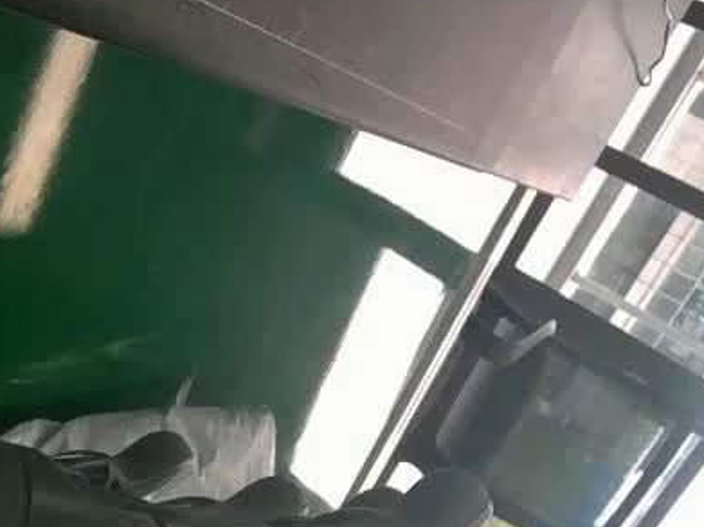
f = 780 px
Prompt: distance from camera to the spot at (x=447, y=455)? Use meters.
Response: 1.231 m

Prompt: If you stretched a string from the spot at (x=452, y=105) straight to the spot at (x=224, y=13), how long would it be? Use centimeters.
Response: 15.8 cm

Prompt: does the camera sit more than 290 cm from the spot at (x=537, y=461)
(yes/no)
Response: no

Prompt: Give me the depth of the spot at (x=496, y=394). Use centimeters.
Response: 117.9 cm

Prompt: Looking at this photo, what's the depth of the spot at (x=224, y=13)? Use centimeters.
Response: 21.2 cm

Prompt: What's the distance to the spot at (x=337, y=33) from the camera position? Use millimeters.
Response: 255 mm

